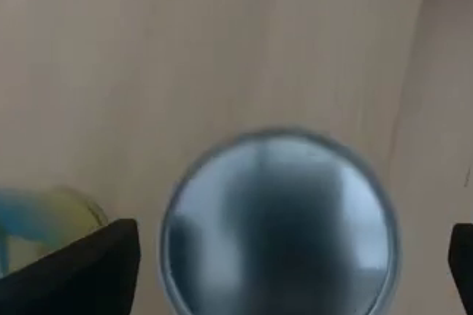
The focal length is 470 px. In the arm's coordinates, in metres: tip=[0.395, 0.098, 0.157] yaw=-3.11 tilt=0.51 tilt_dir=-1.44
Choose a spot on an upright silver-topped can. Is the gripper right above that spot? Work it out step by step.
Upright silver-topped can: at (278, 263)
Where the gripper would land: (304, 248)
Gap right in the picture ≈ -0.007 m
Gap up in the picture ≈ -0.004 m
Picture right, in the arm's axes = (cos(yaw), sin(yaw)) = (cos(-3.11), sin(-3.11)) = (-1.000, -0.032)
Picture up, in the arm's axes = (-sin(yaw), cos(yaw)) = (0.032, -1.000)
Move = gap right × picture right + gap up × picture up = -0.007 × (-1.000, -0.032) + (-0.004) × (0.032, -1.000) = (0.007, 0.004) m
New position = tip + move = (0.395, 0.098) + (0.007, 0.004) = (0.402, 0.102) m
Distance to move = √(0.007² + 0.004²) = 0.008 m
Lined up (within 0.02 m)? 0.008 < 0.02, so yes
